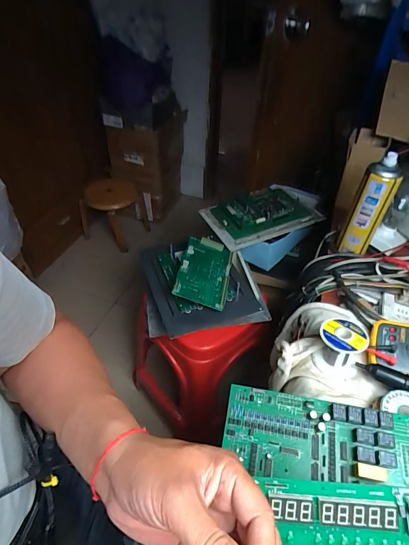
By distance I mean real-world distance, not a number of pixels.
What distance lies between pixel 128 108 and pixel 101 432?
1.486 meters

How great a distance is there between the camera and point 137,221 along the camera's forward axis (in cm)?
182.1

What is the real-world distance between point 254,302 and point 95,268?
1.113 meters

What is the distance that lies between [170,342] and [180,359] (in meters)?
0.058

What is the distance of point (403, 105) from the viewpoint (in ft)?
2.512

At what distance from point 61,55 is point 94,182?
51.2 cm

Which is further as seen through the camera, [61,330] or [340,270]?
[340,270]

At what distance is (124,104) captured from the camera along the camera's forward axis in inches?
56.18

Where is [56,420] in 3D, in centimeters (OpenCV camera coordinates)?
(-13.7, 13.8, 30.0)

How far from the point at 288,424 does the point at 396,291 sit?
343 mm

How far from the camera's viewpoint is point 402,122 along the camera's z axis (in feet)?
2.601

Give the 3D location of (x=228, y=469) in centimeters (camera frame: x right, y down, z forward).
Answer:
(1.7, 14.1, 23.1)

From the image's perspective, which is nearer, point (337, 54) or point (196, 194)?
point (337, 54)

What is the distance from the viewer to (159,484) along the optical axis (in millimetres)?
211

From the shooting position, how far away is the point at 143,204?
176.3 centimetres

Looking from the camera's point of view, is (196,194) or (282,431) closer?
(282,431)

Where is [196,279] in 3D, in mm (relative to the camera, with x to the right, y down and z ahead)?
(-17, 16, 736)

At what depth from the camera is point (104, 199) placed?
1.513 m

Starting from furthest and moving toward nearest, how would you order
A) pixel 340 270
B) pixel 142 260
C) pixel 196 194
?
1. pixel 196 194
2. pixel 142 260
3. pixel 340 270

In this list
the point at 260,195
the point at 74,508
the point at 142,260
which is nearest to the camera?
the point at 74,508

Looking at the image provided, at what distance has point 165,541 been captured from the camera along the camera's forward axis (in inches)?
9.27

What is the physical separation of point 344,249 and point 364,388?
1.065ft

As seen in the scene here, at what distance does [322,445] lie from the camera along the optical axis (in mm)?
388
